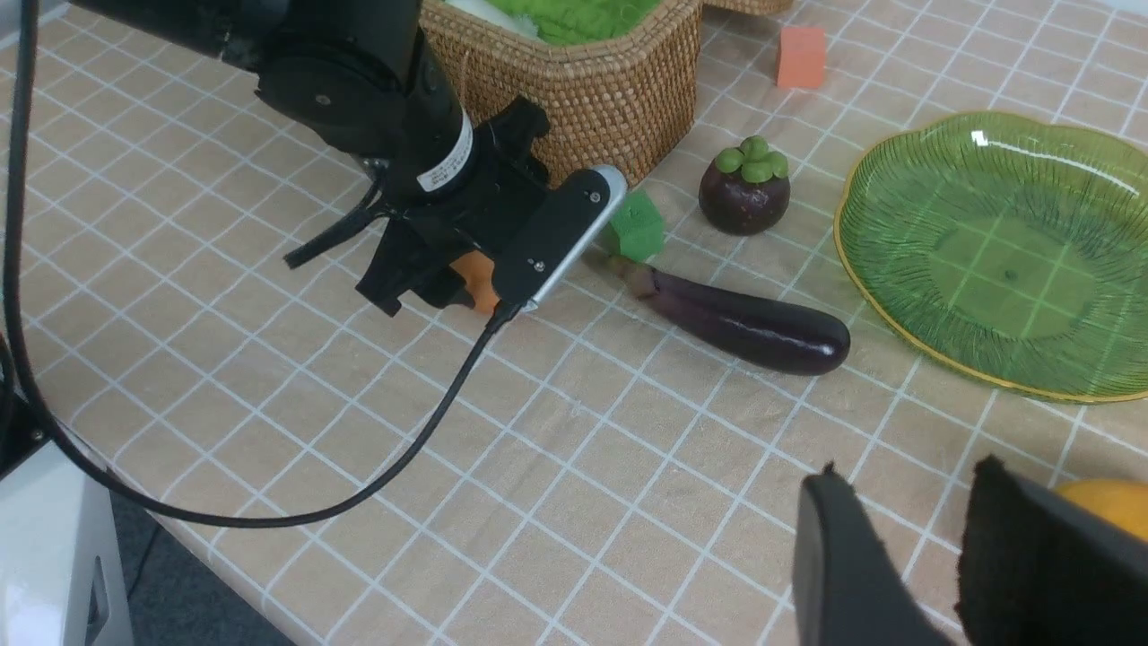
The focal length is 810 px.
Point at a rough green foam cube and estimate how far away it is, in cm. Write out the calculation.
Pixel: (635, 222)
Opposite edges: (616, 237), (660, 215)
Apparent span = √((660 - 616)² + (237 - 215)²) = 49 px
Actual span ≈ 3.5 cm
Distance = focal length · actual span / apparent span = 810 · 3.5 / 49 = 57.9 cm
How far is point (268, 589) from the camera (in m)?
0.460
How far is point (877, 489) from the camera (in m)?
0.474
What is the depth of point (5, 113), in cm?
72.3
